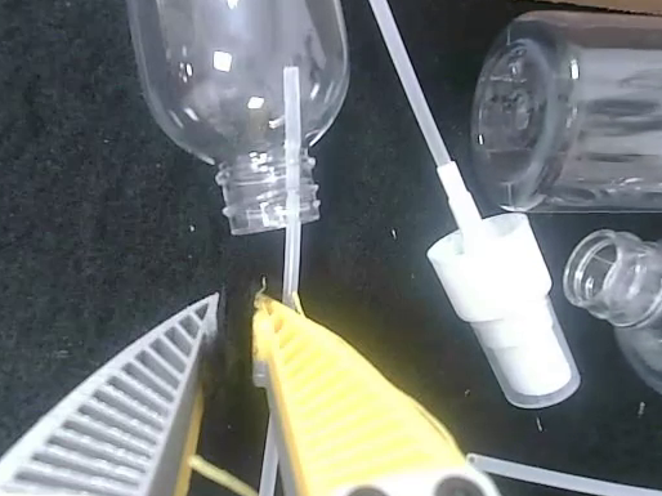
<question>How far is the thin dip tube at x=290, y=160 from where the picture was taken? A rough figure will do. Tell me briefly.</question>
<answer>Somewhere near 0.11 m.</answer>
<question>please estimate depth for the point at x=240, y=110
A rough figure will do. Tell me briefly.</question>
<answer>Depth: 0.11 m.</answer>
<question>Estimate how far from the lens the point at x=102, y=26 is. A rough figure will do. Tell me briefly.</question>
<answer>Estimated at 0.14 m.</answer>
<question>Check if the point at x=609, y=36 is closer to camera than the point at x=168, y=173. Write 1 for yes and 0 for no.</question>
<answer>1</answer>
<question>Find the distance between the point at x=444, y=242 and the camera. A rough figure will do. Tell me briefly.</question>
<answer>0.14 m, roughly.</answer>
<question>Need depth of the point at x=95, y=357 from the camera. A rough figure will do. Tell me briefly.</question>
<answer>Somewhere near 0.14 m.</answer>
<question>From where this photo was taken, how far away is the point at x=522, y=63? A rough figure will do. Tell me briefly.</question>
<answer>0.13 m.</answer>
